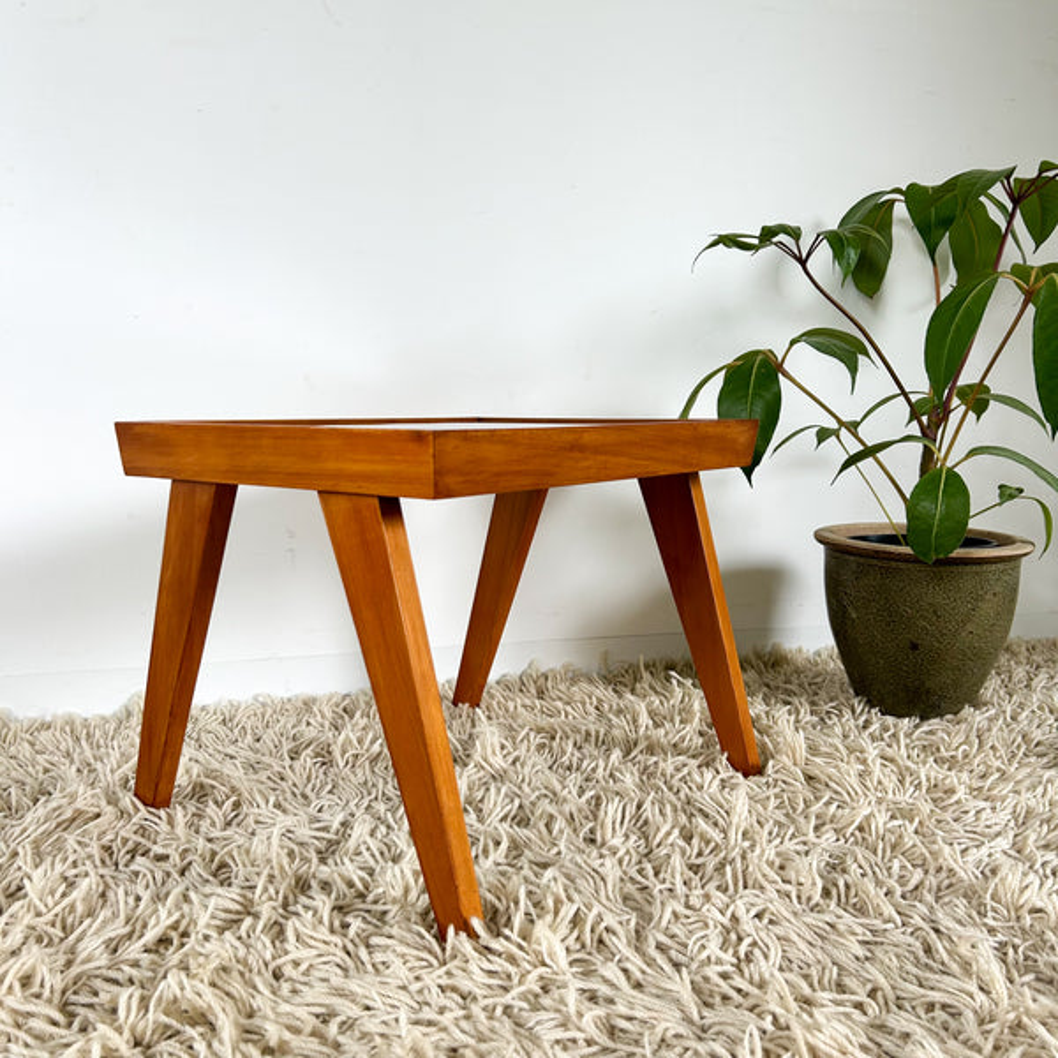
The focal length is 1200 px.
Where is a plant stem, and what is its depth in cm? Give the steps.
Location: (868, 339)
Edges: (801, 254), (933, 438)
Size in pixels = √((933 - 801)² + (438 - 254)²) = 226 px
Actual size ≈ 33.7 cm
Depth = focal length × actual size / size in pixels = 1200 × 33.7 / 226 = 178.9 cm
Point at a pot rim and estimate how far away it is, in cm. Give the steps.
Location: (905, 552)
Edges: (815, 536), (1030, 552)
Size in pixels = √((1030 - 815)² + (552 - 536)²) = 216 px
Actual size ≈ 28.8 cm
Depth = focal length × actual size / size in pixels = 1200 × 28.8 / 216 = 160.0 cm
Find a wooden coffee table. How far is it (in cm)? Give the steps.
Location: (387, 572)
Edges: (159, 582), (715, 561)
Size in pixels = √((715 - 159)² + (582 - 561)²) = 556 px
Actual size ≈ 54.2 cm
Depth = focal length × actual size / size in pixels = 1200 × 54.2 / 556 = 117.0 cm
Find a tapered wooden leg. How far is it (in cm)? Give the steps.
Location: (404, 693)
Edges: (358, 496), (464, 930)
Size in pixels = √((464 - 358)² + (930 - 496)²) = 447 px
Actual size ≈ 40.4 cm
Depth = focal length × actual size / size in pixels = 1200 × 40.4 / 447 = 108.5 cm
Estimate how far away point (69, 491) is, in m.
1.633
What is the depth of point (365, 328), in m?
1.704
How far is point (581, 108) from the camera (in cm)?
174.9
